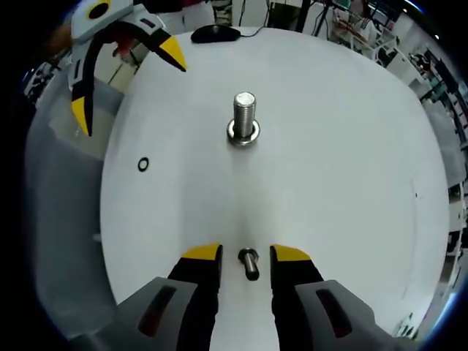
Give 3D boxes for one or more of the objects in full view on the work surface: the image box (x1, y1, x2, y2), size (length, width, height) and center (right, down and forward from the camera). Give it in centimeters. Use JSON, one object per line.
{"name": "large silver bolt", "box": [227, 92, 260, 146], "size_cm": [3.4, 2.6, 6.7], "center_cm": [0.9, -5.0, 14.8]}

